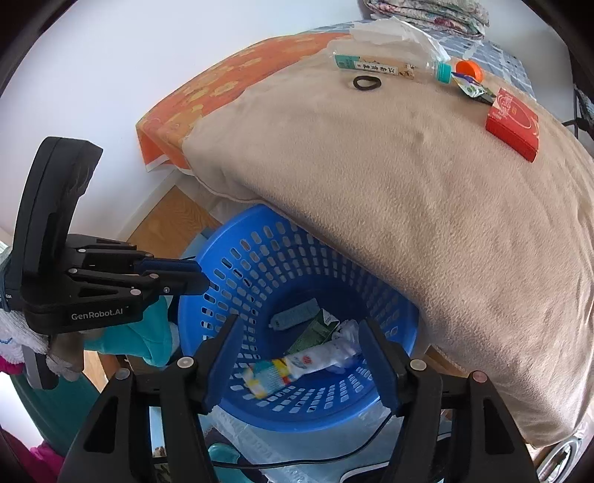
Q1. Estimate how far from the lens the colourful wrapper at <274, 373> is. (Unit: millimeters) Number only.
A1. 268

Q2. From the camera's point of view, is the surface at <430, 376> more than 30 mm away?
A2. yes

